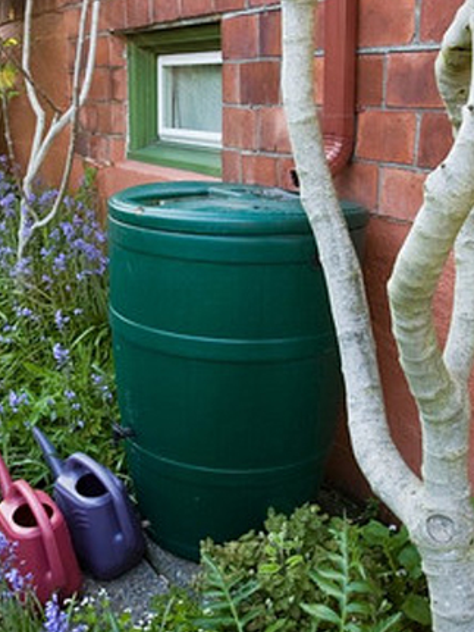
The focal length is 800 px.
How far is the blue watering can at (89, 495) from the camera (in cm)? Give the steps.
Endpoints: (36, 427), (95, 580)
Real span ≈ 39.6 cm
Span in the image = √((95 − 36)² + (580 − 427)²) = 164 px
Depth = focal length × real span / span in the image = 800 × 39.6 / 164 = 193.2 cm
